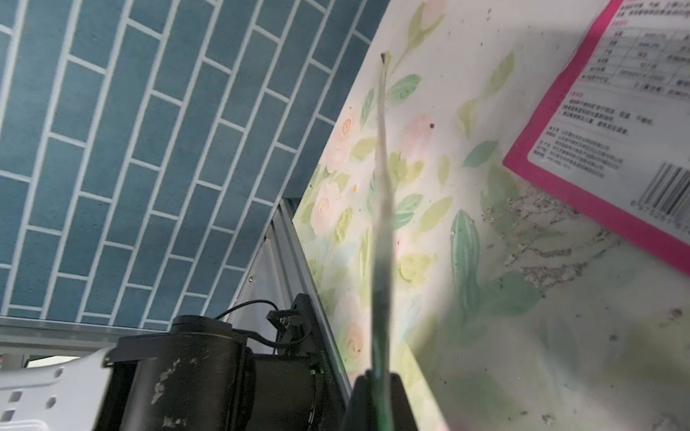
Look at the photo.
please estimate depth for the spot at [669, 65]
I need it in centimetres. That's 13.2 centimetres.
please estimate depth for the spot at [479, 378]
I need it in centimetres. That's 17.8 centimetres.
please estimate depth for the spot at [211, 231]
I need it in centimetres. That's 54.3 centimetres.
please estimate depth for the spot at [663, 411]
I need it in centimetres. That's 11.3 centimetres.
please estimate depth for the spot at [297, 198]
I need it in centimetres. That's 55.7 centimetres.
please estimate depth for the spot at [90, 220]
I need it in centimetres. That's 48.4 centimetres.
